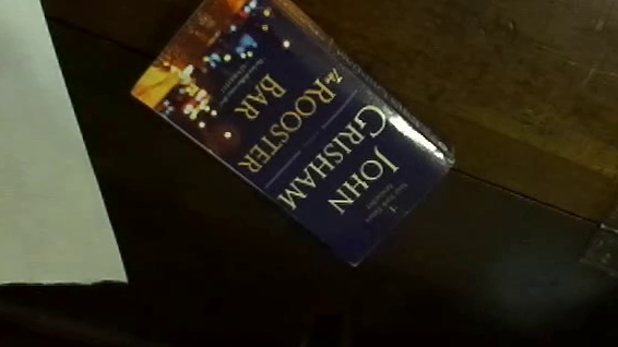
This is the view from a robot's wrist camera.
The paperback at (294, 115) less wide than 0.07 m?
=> no
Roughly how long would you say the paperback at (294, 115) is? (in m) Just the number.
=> 0.193
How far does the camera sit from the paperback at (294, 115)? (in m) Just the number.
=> 0.527
